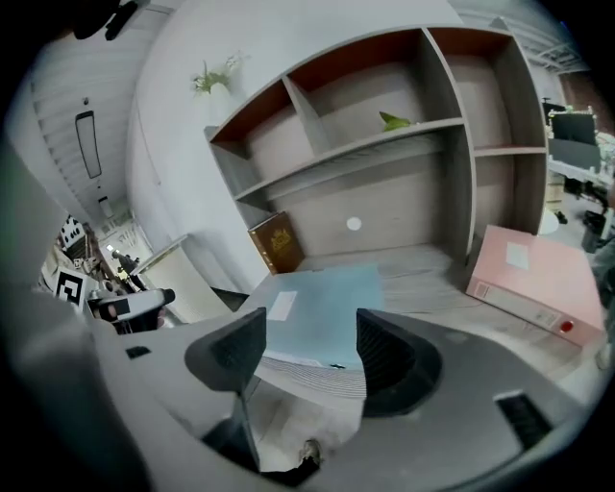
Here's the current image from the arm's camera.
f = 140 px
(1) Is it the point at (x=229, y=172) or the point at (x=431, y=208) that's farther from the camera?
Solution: The point at (x=229, y=172).
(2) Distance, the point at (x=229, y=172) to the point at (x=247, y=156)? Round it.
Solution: Around 12 centimeters.
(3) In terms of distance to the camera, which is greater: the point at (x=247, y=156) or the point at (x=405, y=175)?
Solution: The point at (x=247, y=156).
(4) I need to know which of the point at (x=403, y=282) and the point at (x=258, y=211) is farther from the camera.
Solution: The point at (x=258, y=211).
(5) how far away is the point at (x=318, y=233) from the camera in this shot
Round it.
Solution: Around 54 centimeters.
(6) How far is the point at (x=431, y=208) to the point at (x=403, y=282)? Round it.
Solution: Around 24 centimeters.
